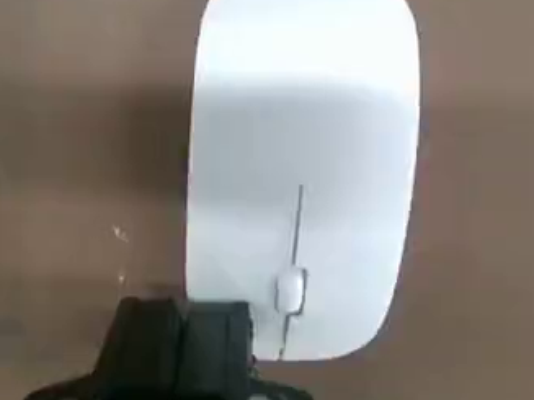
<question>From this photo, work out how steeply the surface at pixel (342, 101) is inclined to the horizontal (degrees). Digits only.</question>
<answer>6</answer>
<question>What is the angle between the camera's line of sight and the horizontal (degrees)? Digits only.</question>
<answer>74</answer>
